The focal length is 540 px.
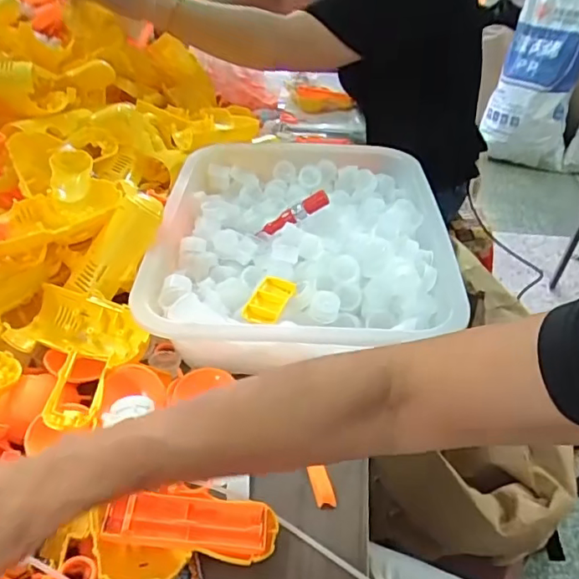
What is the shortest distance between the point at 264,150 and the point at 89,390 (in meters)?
0.39

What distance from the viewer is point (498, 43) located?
2.23 meters

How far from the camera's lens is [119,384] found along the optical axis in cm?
47.0

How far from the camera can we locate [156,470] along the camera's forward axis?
299mm

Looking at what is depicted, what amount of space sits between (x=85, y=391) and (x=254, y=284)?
187mm

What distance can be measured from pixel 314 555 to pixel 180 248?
0.32 metres

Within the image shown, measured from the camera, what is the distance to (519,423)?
0.966 feet

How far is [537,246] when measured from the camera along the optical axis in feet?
6.27

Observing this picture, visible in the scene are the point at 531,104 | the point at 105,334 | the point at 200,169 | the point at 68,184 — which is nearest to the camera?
the point at 105,334

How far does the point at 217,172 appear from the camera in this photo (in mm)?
697

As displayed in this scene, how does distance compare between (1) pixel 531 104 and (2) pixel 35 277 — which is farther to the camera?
(1) pixel 531 104

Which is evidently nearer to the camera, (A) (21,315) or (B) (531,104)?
(A) (21,315)

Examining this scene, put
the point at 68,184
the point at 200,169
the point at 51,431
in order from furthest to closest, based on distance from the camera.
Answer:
the point at 200,169
the point at 68,184
the point at 51,431

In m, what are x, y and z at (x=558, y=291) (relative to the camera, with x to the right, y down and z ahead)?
(0.859, 0.007, 1.740)

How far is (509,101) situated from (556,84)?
200mm

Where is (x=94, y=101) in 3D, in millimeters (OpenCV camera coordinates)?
(-289, -278, 806)

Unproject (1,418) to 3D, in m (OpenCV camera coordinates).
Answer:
(-0.240, 0.108, 0.454)

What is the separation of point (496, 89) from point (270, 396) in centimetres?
236.8

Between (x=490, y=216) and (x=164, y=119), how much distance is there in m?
1.54

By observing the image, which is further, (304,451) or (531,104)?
(531,104)

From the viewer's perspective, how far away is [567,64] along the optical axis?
2.07 metres

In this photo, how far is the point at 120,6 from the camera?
0.83 m

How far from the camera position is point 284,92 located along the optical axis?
42.99 inches
